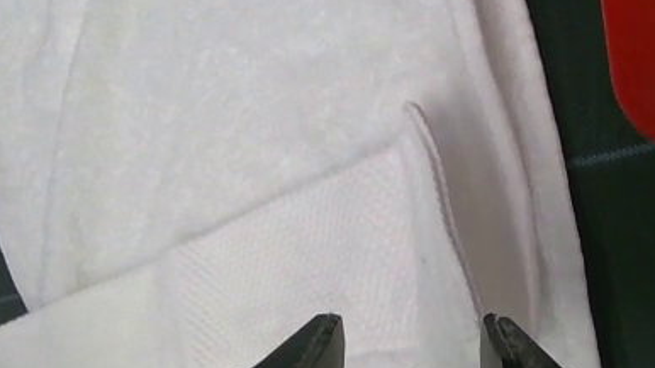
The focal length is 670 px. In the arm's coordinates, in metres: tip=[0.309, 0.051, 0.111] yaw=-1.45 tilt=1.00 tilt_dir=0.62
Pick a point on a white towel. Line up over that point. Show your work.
White towel: at (184, 65)
Spot straight below the gripper: (576, 297)
Gap right in the picture: about -0.199 m
Gap up in the picture: about 0.101 m
Picture right, in the arm's axes = (cos(yaw), sin(yaw)) = (cos(-1.45), sin(-1.45)) = (0.121, -0.993)
Picture up, in the arm's axes = (-sin(yaw), cos(yaw)) = (0.993, 0.121)
Move = gap right * picture right + gap up * picture up = -0.199 * (0.121, -0.993) + 0.101 * (0.993, 0.121) = (0.076, 0.210) m
Goal = tip + move = (0.309, 0.051) + (0.076, 0.210) = (0.385, 0.261) m
Distance to move = sqrt(0.076^2 + 0.210^2) = 0.223 m
Already lined up (within 0.02 m)? 0.223 >= 0.02, so no
